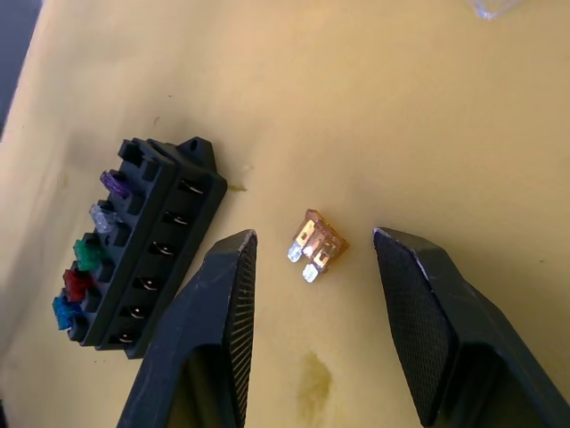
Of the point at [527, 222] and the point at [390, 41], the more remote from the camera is the point at [390, 41].
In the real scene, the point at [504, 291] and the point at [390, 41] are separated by eighty-one millimetres, point to point.
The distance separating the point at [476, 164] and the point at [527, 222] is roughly eighteen millimetres.
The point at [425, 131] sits ninety-eight millimetres from the camera.
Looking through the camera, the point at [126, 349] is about one hundred fifty-nine millimetres away.
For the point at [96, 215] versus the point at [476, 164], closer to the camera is the point at [476, 164].
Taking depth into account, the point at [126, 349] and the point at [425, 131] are one hundred fifty-four millimetres apart.
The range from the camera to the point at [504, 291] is eighty millimetres.
